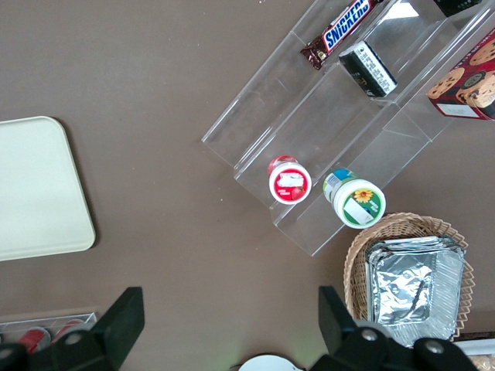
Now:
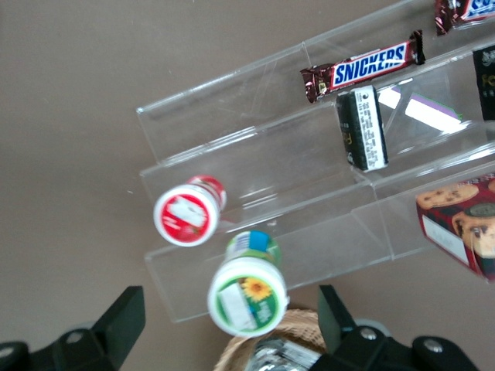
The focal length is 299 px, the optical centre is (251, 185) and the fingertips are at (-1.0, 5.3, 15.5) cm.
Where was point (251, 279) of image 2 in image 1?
[357, 191]
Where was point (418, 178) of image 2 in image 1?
[422, 81]
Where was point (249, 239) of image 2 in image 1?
[335, 176]
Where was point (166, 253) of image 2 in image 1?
[287, 214]
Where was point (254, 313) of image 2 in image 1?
[369, 209]
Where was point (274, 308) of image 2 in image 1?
[378, 201]
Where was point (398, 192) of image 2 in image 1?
[411, 97]
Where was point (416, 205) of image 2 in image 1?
[429, 99]
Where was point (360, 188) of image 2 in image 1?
[387, 108]
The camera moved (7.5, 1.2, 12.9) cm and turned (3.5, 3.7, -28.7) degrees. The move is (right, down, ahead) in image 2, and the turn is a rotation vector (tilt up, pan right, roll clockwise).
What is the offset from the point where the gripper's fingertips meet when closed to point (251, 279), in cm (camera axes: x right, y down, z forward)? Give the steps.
Same point in image 1: (357, 191)
Lens distortion: small
Without the rotation = (357, 191) rotated by (-3.5, -3.7, 28.7) degrees = (317, 253)
Disparity in x = 317 − 251 = 66 px
Pixels from centre = 317 − 251 = 66 px
Depth = (focal length × move right − pixels from centre × move ahead) / disparity = (299 × 7.5 − 66 × 12.9) / 66 = (2242.5 − 851.4) / 66 = 1391.1 / 66 = 21.1 cm
Right of the camera = (x − centre x) × depth / focal length = (251 − 251) × 21.1 / 299 = 0.0 cm
Down from the camera = (y − centre y) × depth / focal length = (279 − 185) × 21.1 / 299 = 6.6 cm
From the fingertips = (right, down, depth) − fingertips = (0.0, 6.6, 21.1) − (-1.0, 5.3, 15.5) = (1.0, 1.3, 5.6) cm
Would closing now pinch that exact spot? no
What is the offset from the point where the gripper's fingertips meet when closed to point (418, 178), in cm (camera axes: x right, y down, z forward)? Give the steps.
Same point in image 1: (422, 81)
Lens distortion: small, but the shift is too small to rely on once the turn is undone
Estimated depth ≈ 26.8 cm
Right of the camera = (x − centre x) × depth / focal length = (418 − 251) × 26.8 / 299 = 15.0 cm
Down from the camera = (y − centre y) × depth / focal length = (178 − 185) × 26.8 / 299 = -0.6 cm
From the fingertips = (right, down, depth) − fingertips = (15.0, -0.6, 26.8) − (-1.0, 5.3, 15.5) = (16.0, -5.9, 11.3) cm
Would closing now pinch that exact spot? no
